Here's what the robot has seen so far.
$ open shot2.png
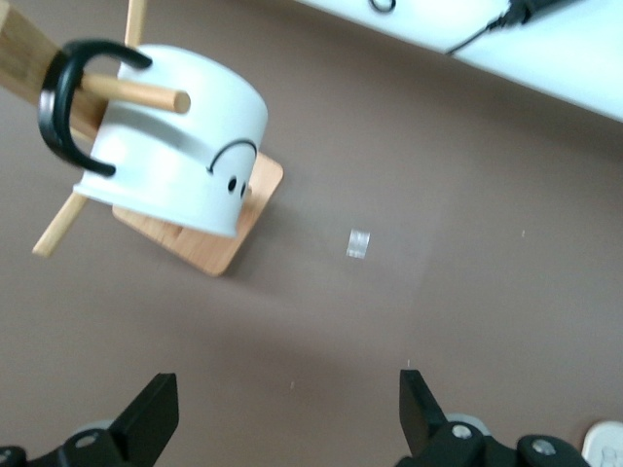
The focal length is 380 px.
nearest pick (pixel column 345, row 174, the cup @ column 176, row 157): the cup @ column 176, row 157
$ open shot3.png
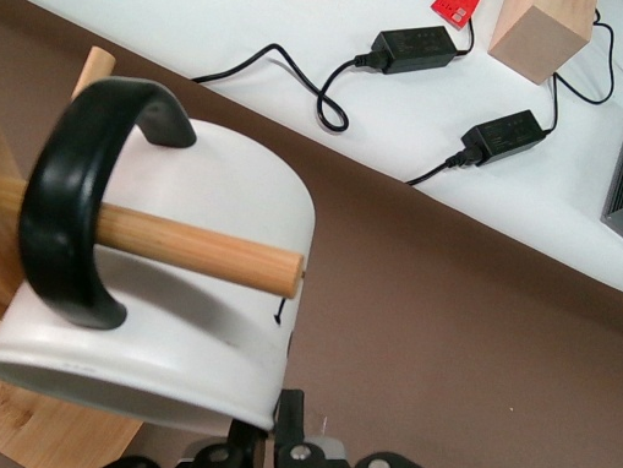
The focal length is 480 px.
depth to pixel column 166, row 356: 11.3 centimeters
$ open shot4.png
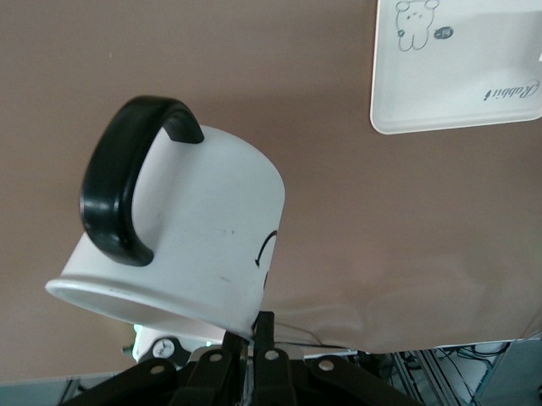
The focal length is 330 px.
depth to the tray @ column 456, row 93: 50.8 centimeters
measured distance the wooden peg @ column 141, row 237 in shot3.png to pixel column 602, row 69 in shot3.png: 89.0 centimeters
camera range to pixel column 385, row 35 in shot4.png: 45.7 centimeters
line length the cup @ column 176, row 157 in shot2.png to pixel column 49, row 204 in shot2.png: 38.6 centimeters
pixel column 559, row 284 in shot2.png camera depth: 48.5 centimeters
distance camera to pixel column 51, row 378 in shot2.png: 45.3 centimeters
